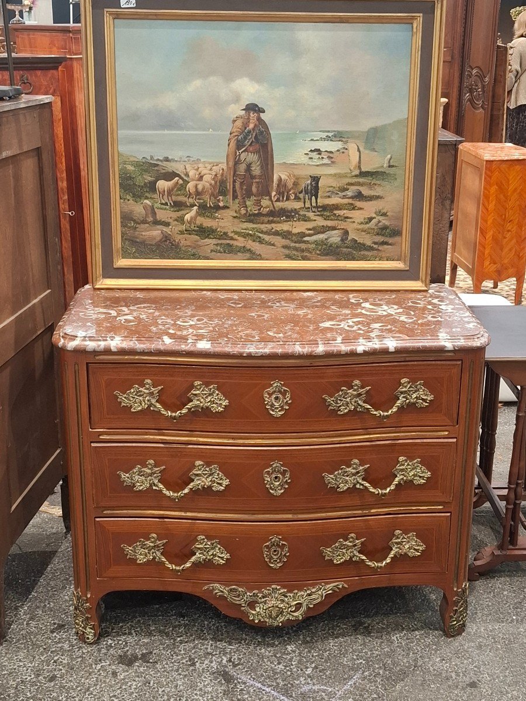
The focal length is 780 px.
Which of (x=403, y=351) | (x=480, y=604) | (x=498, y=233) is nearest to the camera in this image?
(x=403, y=351)

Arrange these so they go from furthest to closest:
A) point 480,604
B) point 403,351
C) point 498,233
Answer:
point 498,233 > point 480,604 > point 403,351

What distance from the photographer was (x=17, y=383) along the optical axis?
2.46 meters

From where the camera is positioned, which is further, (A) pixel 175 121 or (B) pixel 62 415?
(B) pixel 62 415

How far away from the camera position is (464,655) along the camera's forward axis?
239 cm

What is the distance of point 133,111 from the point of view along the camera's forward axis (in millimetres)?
2389

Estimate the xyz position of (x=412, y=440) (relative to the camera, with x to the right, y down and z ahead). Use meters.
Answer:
(0.43, 0.26, 2.26)

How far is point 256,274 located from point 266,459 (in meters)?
0.64

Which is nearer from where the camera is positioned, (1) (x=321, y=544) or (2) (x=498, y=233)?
(1) (x=321, y=544)

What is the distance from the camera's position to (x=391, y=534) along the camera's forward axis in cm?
235

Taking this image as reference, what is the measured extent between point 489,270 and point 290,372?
3.66 metres

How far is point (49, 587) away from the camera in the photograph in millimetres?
2697

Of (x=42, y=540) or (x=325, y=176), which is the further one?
(x=42, y=540)

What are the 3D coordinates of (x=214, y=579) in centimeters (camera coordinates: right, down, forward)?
(-15, 69, 235)

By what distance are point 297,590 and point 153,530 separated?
1.55 feet

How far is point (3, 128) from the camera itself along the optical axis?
2.23 m

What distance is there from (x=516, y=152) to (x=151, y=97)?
3.57m

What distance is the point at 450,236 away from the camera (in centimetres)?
735

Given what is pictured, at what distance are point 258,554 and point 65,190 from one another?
7.38 ft

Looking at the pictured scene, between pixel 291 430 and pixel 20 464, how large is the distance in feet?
3.04

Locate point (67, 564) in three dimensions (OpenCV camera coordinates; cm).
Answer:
(-70, 77, 282)

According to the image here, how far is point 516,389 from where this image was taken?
265 centimetres

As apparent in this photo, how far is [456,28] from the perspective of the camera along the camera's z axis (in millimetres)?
7059
